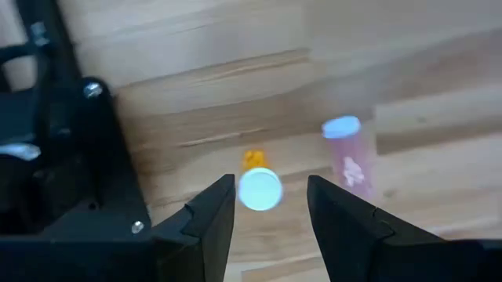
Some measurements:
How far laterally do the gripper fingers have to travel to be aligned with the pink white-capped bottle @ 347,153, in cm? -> Right by 7.0 centimeters.
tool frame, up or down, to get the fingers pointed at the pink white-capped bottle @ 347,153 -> Down.
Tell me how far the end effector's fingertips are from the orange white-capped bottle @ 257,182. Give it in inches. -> 1.7 inches.
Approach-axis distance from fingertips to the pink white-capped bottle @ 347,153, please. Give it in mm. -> 103 millimeters.
